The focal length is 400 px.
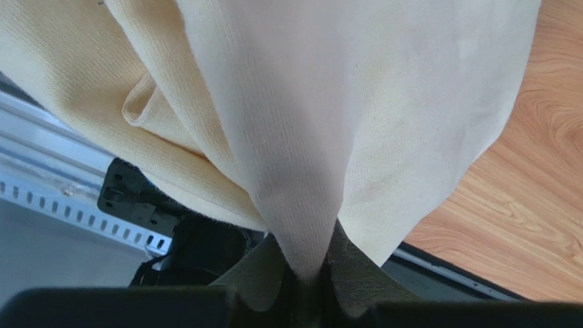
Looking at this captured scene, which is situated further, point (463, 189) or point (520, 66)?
point (463, 189)

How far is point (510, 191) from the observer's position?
1.014ft

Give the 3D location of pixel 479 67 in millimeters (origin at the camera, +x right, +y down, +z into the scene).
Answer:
(102, -52, 210)

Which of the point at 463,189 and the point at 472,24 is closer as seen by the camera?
the point at 472,24

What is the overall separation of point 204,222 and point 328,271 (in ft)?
0.84

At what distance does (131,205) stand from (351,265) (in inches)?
12.27

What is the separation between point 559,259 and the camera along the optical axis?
1.180ft

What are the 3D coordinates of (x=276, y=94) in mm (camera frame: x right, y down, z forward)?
(-3, -16, 93)

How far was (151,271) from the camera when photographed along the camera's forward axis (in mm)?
285

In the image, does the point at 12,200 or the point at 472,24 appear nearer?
the point at 472,24

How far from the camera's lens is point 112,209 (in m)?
0.36

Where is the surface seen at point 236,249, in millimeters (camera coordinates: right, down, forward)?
(-44, 69, 324)

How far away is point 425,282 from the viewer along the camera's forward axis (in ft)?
1.32

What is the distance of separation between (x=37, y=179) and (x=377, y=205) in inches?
11.76

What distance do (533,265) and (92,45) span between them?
0.40 meters

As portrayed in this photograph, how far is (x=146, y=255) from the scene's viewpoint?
0.42m

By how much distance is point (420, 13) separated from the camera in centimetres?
19.3

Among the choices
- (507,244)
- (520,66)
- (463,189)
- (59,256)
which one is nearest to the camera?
(520,66)

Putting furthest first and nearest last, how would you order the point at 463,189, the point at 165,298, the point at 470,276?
the point at 470,276 → the point at 463,189 → the point at 165,298

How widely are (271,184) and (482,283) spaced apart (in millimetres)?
382

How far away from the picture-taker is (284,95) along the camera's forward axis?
0.09 metres

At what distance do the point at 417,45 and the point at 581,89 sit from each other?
0.13m

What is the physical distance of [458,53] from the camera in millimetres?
204
